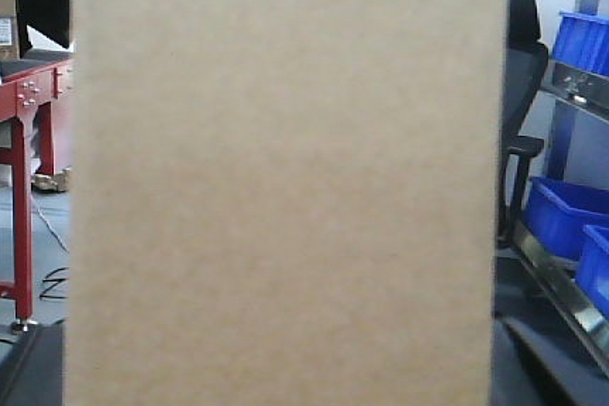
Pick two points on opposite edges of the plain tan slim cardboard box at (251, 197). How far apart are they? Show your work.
Physical size ≈ 4.7 cm
Opposite edges: (76, 194), (494, 203)
Size in the image = √((494 - 76)² + (203 - 194)²) = 418 px
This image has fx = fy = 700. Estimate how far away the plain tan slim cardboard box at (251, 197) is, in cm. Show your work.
Distance = focal length · physical size / size in the image = 700 · 4.7 / 418 = 7.9 cm
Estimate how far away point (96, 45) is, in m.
0.08
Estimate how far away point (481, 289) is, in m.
0.08
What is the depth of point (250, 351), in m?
0.08
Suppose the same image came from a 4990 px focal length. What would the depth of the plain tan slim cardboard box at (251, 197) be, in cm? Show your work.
Distance = focal length · physical size / size in the image = 4990 · 4.7 / 418 = 56.1 cm
